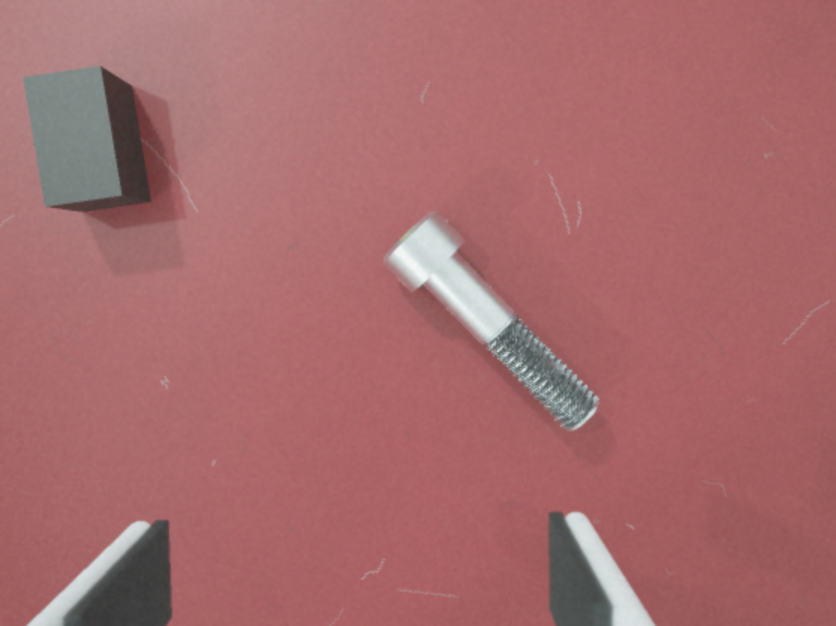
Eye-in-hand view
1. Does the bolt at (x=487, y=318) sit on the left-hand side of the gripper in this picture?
no
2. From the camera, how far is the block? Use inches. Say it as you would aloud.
nine inches
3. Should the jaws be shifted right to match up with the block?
no
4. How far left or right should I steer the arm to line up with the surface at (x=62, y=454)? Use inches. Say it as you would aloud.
left four inches
